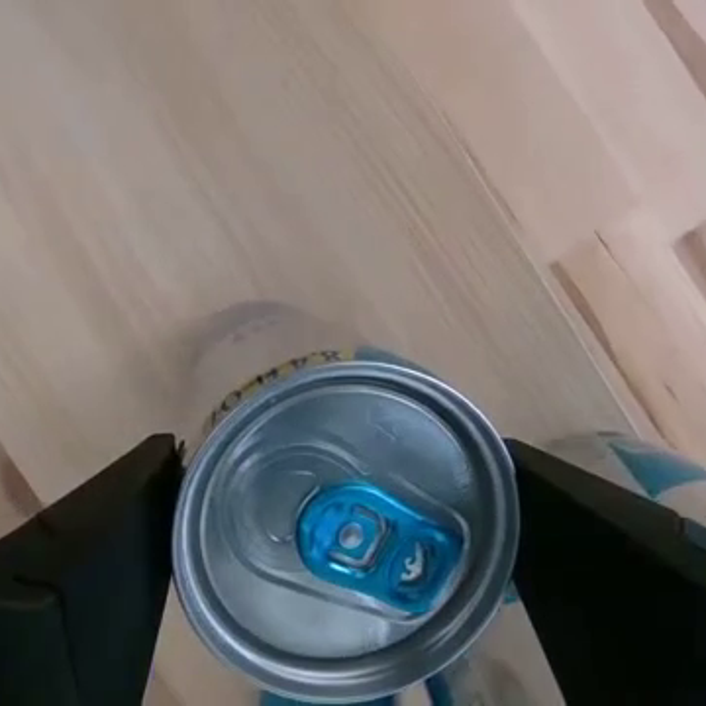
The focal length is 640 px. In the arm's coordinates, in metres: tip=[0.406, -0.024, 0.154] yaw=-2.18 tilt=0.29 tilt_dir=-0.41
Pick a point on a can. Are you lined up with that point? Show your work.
Can: at (348, 532)
Spot straight below the gripper: (353, 461)
Error right in the picture ≈ -0.002 m
Error up in the picture ≈ -0.006 m
Picture right, in the arm's axes = (cos(yaw), sin(yaw)) = (cos(-2.18), sin(-2.18)) = (-0.572, -0.820)
Picture up, in the arm's axes = (-sin(yaw), cos(yaw)) = (0.820, -0.572)
Move = error right × picture right + error up × picture up = -0.002 × (-0.572, -0.820) + (-0.006) × (0.820, -0.572) = (-0.004, 0.005) m
New position = tip + move = (0.406, -0.024) + (-0.004, 0.005) = (0.402, -0.019) m
Length of the move = √((-0.004)² + 0.005²) = 0.006 m
Lined up (within 0.02 m)? 0.006 < 0.02, so yes
